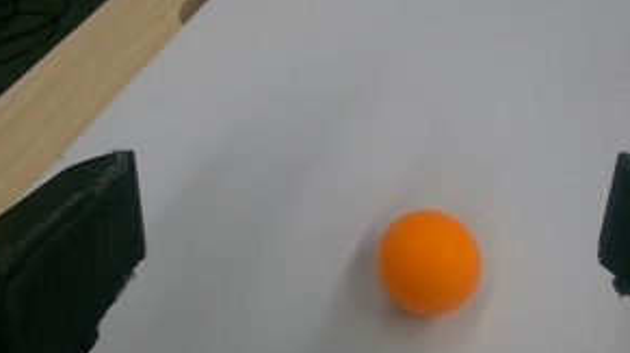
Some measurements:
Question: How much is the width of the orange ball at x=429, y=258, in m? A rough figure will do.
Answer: Close to 0.04 meters.

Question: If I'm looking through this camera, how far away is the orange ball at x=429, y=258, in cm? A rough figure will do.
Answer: I'd say 17 centimeters.

